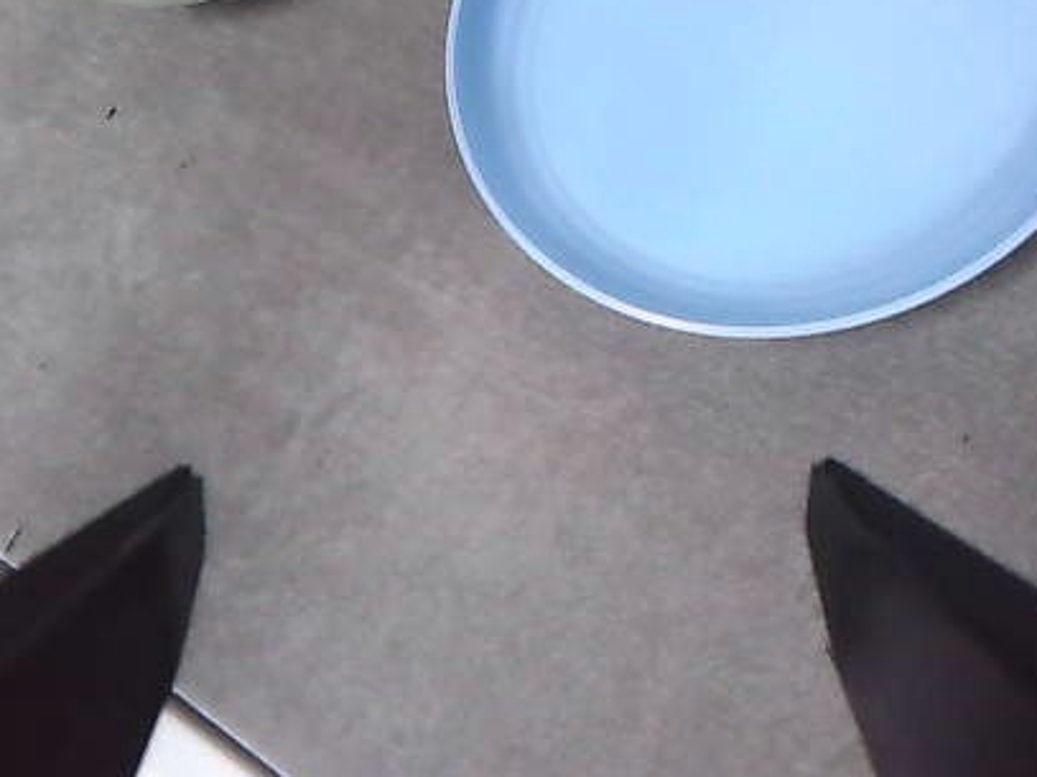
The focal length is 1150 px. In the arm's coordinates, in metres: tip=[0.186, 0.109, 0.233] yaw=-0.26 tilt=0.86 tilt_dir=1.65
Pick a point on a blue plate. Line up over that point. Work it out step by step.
Blue plate: at (798, 11)
Spot straight below the gripper: (788, 648)
Offset right in the picture ≈ 0.023 m
Offset up in the picture ≈ 0.185 m
Picture right, in the arm's axes = (cos(yaw), sin(yaw)) = (cos(-0.26), sin(-0.26)) = (0.966, -0.257)
Picture up, in the arm's axes = (-sin(yaw), cos(yaw)) = (0.257, 0.966)
Move = offset right × picture right + offset up × picture up = 0.023 × (0.966, -0.257) + 0.185 × (0.257, 0.966) = (0.070, 0.173) m
Goal = tip + move = (0.186, 0.109) + (0.070, 0.173) = (0.256, 0.282) m
Distance to move = √(0.070² + 0.173²) = 0.187 m
Lined up already (within 0.02 m)? 0.187 ≥ 0.02, so no
